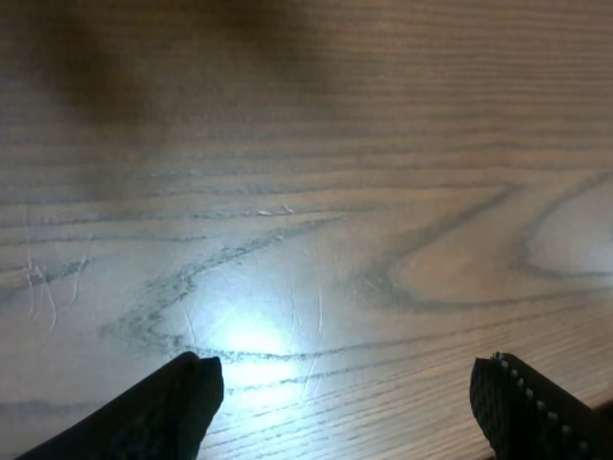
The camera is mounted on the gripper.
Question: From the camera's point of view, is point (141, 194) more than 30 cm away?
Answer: no

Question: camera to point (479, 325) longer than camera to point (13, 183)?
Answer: yes

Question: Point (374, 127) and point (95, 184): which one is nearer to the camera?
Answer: The nearer one is point (95, 184).

